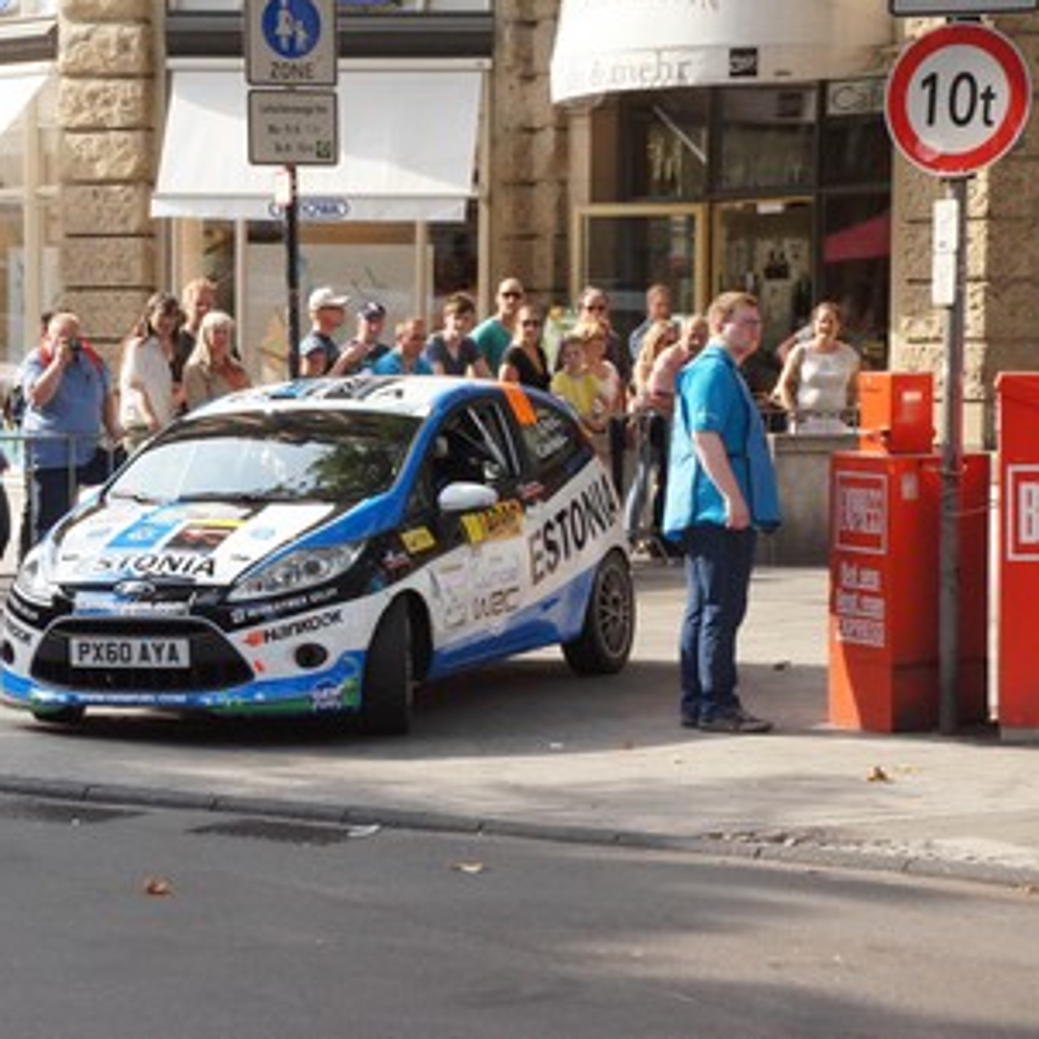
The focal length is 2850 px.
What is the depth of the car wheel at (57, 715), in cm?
1288.7
